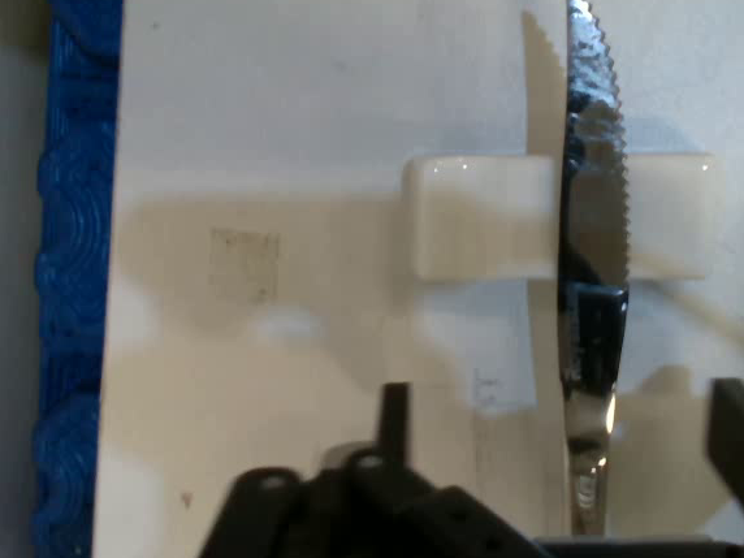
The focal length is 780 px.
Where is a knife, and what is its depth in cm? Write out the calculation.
Position in the image: (593, 176)
Edge pixels: (559, 257), (627, 257)
Apparent size = 627 - 559 = 68 px
Physical size ≈ 1.7 cm
Depth = focal length · physical size / apparent size = 780 · 1.7 / 68 = 19.5 cm
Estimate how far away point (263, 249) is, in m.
0.223
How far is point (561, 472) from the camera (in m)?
0.224
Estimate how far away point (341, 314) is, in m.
0.223
